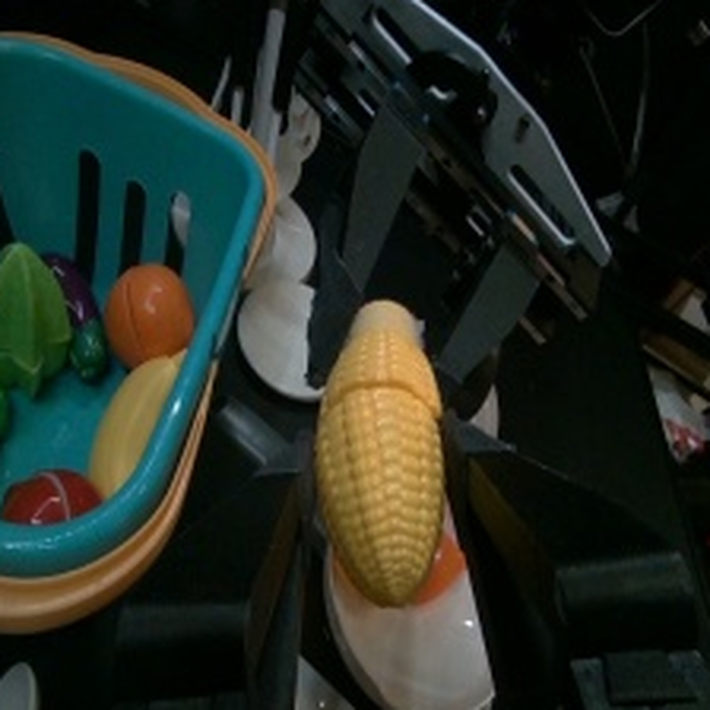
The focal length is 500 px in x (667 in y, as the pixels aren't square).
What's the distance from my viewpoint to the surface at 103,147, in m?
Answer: 0.262
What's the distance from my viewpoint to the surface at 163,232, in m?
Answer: 0.277
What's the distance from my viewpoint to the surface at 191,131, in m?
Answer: 0.256
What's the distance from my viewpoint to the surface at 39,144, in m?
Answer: 0.256
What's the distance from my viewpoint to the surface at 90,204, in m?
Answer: 0.272
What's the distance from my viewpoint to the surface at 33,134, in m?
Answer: 0.253
